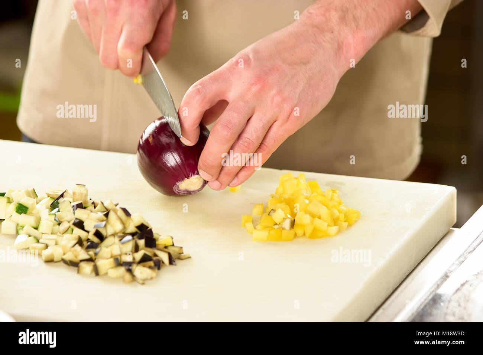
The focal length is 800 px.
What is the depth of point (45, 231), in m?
0.740
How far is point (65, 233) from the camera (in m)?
0.737
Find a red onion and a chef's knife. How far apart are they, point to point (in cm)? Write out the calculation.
Red onion: at (170, 159), depth ≈ 79.7 cm
Chef's knife: at (159, 91), depth ≈ 83.2 cm
Offset in the image plane ≈ 7.3 cm
Depth offset = 83.2 - 79.7 = 3.5 cm
Straight-line distance = √(offset in the image plane² + depth offset²) = √(7.3² + 3.5²) = 8.1 cm
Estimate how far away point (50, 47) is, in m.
1.054
